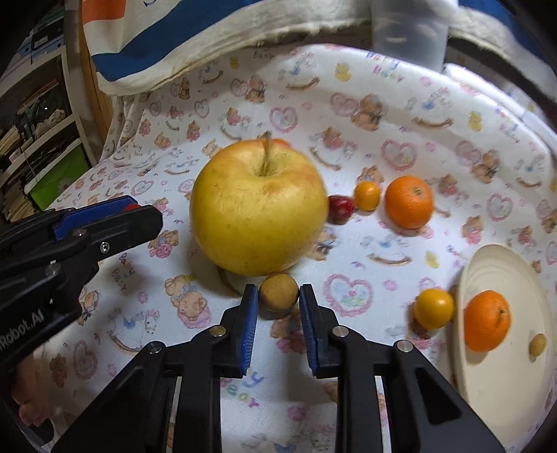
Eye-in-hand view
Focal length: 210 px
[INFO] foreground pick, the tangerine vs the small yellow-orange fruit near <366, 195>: tangerine
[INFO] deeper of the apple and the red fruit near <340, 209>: red fruit
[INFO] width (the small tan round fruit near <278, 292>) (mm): 23
